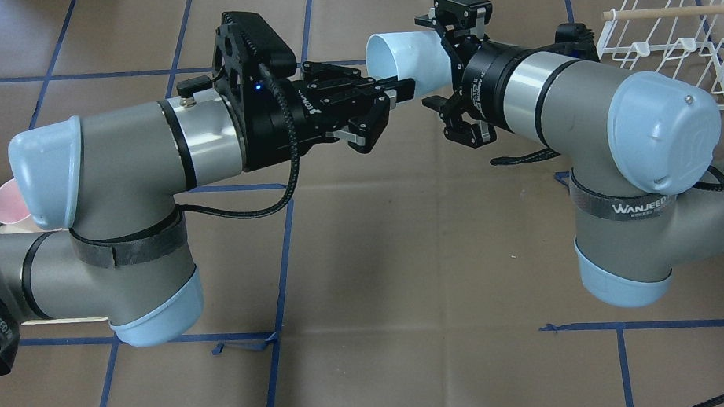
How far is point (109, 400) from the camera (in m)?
0.771
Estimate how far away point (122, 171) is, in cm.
39.9
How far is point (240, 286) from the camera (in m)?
0.830
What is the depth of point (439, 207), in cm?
86.4
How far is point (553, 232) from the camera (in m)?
0.838
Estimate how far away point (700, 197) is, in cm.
42.4
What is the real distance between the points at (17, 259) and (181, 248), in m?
0.125
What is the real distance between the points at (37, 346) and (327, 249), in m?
0.443
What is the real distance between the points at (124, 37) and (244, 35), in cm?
79.0
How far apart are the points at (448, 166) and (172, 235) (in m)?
0.511
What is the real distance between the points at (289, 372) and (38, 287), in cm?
39.9
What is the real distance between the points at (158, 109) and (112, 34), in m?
0.776
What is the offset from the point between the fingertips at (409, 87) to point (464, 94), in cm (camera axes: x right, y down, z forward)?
5.2, 1.8, -6.0
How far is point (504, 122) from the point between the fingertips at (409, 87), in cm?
13.4
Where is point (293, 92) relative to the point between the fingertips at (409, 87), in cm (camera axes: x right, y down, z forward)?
-9.5, 2.1, -9.5
